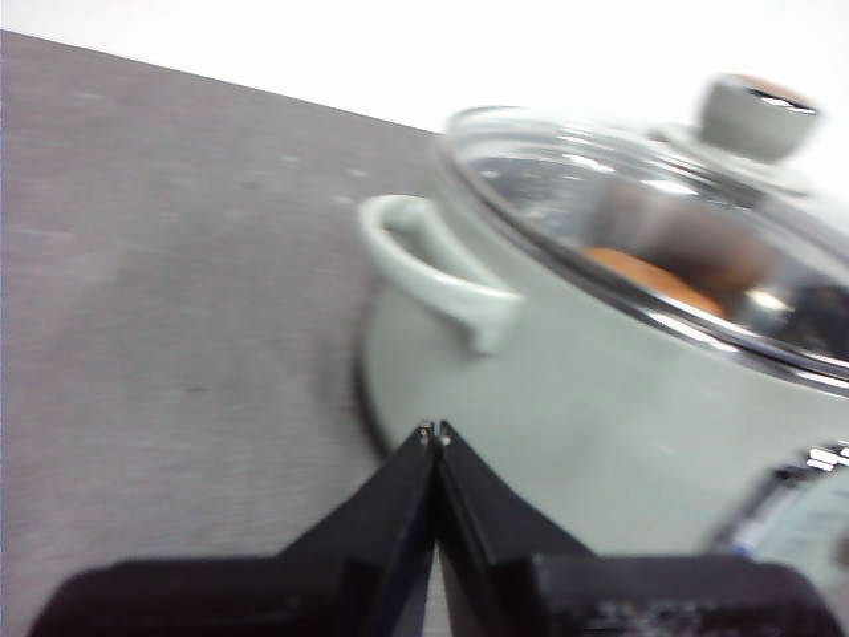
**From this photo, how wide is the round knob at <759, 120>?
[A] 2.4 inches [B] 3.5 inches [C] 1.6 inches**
[C]

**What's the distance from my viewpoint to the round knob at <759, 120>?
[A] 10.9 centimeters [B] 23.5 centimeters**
[B]

